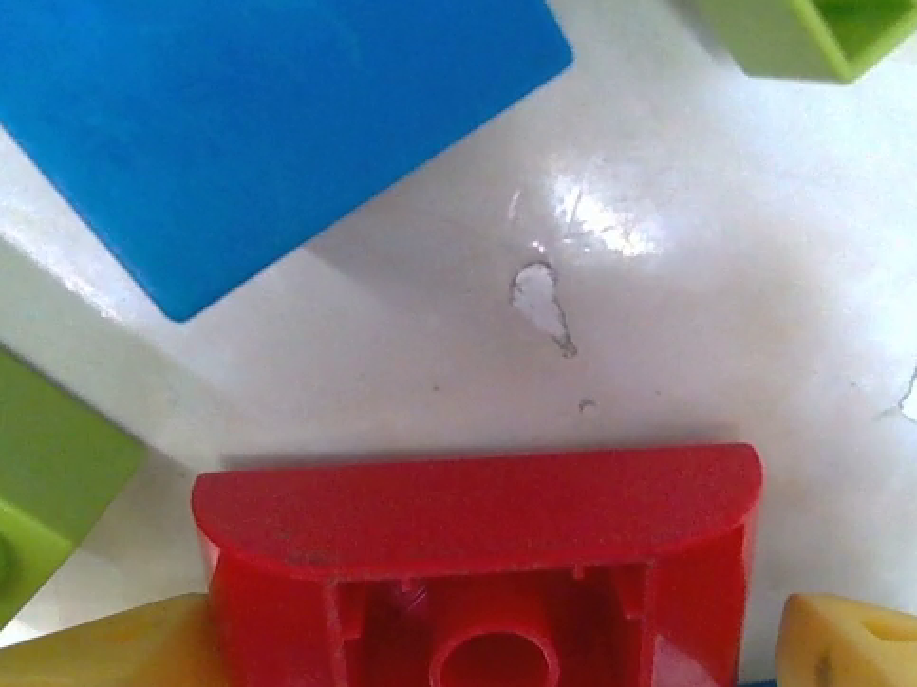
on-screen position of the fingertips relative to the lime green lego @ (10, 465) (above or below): below
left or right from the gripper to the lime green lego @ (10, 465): left
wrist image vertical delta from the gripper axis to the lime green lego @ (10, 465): up by 1.2 inches
